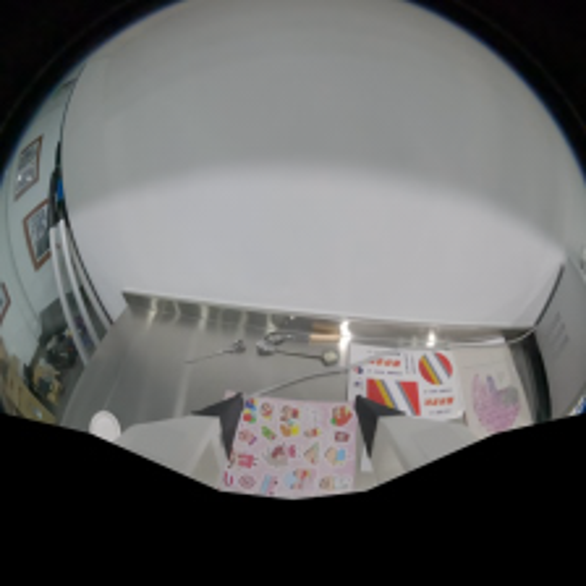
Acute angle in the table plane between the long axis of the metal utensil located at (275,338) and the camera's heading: 90 deg
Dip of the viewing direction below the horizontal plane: 39 deg
